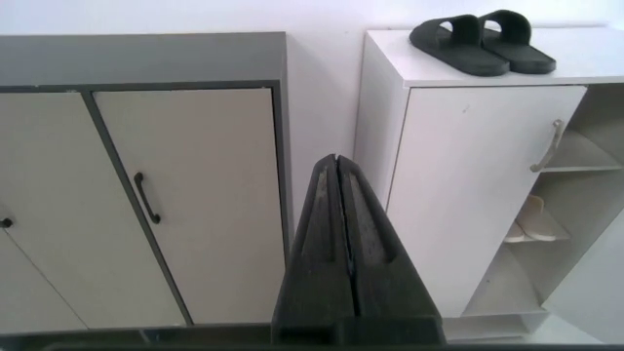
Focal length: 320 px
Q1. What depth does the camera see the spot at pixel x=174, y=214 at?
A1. Looks like 55.1 cm.

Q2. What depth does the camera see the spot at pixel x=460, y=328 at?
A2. Looks like 87.8 cm.

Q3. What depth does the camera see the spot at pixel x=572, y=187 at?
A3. Looks like 76.5 cm.

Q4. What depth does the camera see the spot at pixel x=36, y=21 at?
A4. Looks like 62.9 cm.

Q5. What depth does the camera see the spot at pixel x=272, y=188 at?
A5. Looks like 52.8 cm.

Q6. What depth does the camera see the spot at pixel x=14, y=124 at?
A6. Looks like 44.4 cm.

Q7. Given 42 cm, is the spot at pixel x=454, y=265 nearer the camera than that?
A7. No

